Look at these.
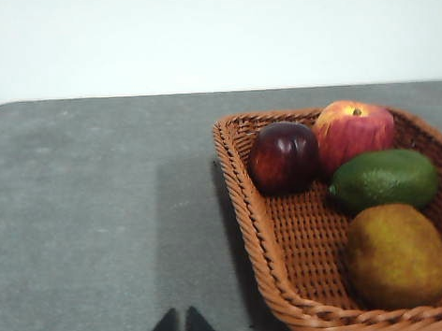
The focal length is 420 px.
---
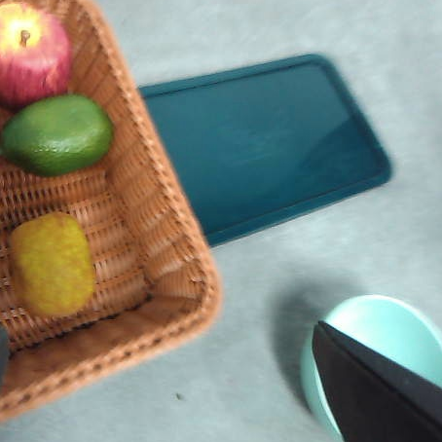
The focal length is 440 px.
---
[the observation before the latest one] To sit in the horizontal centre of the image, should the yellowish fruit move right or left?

left

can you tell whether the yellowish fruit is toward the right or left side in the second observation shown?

left

